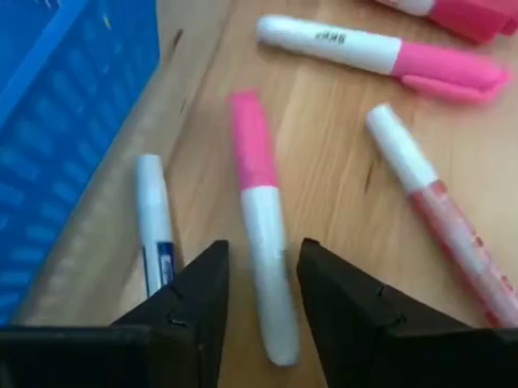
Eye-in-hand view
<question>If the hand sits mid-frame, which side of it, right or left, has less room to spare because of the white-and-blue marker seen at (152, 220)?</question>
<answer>left</answer>
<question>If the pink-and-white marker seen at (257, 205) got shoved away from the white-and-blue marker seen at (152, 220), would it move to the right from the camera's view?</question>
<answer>yes</answer>
